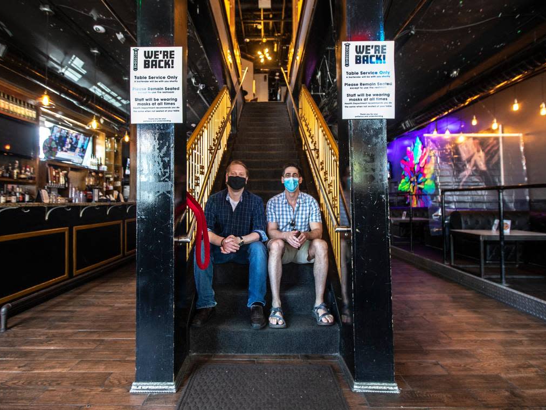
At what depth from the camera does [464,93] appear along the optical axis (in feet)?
20.2

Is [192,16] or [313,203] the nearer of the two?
[313,203]

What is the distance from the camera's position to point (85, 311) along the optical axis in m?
3.07

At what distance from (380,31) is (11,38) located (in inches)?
243

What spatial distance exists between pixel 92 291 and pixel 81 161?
5362 millimetres

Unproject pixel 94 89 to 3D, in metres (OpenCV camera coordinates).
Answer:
(-4.35, -2.81, 7.13)

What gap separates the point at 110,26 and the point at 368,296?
555 centimetres

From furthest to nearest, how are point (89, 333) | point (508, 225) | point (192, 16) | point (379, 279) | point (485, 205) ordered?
point (485, 205), point (192, 16), point (508, 225), point (89, 333), point (379, 279)

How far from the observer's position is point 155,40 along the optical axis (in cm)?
181

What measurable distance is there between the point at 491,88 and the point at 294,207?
5.59m

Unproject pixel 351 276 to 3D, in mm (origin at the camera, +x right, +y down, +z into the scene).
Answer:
(498, 451, 1786)

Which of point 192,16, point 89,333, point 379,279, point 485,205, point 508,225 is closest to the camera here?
point 379,279

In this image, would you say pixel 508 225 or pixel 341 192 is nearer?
pixel 341 192

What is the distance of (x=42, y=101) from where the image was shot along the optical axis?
16.3 ft

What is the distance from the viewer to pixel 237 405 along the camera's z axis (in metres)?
1.58

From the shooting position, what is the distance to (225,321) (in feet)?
7.29

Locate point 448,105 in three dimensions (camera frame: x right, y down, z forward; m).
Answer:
(4.21, -2.38, 6.73)

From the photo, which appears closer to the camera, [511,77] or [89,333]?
[89,333]

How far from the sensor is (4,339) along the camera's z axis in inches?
95.4

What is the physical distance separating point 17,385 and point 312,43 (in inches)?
229

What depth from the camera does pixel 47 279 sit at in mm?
3441

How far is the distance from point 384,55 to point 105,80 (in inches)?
277

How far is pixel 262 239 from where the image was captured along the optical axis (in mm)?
2424
